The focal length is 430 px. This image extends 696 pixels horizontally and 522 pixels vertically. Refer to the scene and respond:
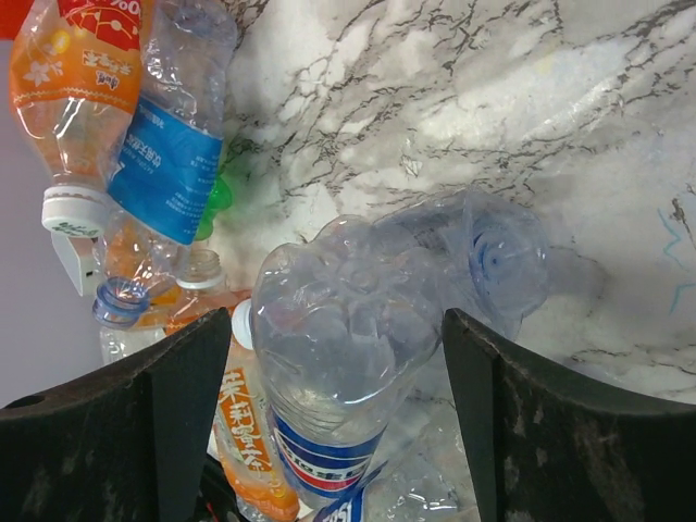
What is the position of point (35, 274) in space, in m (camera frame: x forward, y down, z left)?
(0.624, 0.015, 0.469)

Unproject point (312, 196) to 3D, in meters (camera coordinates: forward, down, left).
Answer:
(0.240, -0.038, 0.022)

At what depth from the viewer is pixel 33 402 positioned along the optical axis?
2.97 inches

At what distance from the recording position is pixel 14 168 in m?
0.603

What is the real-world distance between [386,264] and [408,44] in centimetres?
9.5

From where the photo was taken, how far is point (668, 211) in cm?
12.8

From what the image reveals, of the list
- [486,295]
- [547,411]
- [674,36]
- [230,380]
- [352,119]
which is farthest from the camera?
[230,380]

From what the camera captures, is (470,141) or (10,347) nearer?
(470,141)

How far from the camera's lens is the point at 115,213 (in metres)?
0.238

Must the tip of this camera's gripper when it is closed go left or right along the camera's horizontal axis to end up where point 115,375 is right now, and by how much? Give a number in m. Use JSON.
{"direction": "left", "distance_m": 0.045}

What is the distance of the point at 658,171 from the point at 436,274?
0.074 m

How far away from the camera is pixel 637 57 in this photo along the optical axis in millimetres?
123

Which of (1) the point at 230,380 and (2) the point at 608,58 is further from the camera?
(1) the point at 230,380

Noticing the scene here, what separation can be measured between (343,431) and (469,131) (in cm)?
12.3

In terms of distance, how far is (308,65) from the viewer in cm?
21.7

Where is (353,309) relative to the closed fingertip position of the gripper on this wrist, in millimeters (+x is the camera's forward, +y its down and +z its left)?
(-9, -5, -7)

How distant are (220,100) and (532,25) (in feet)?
0.503

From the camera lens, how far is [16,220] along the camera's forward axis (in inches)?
23.88

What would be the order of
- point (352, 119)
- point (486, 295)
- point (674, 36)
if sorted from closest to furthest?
1. point (674, 36)
2. point (486, 295)
3. point (352, 119)

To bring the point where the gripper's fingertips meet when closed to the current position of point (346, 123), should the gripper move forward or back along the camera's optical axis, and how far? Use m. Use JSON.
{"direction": "forward", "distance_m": 0.059}

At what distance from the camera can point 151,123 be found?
0.229 metres

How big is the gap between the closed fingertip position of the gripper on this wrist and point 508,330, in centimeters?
7.0

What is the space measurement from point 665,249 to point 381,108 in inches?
4.83

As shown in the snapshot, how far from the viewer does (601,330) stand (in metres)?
0.150

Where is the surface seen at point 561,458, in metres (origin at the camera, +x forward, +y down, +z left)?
(0.064, 0.029, -0.032)

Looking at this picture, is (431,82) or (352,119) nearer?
(431,82)

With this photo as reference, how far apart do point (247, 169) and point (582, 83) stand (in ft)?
0.659
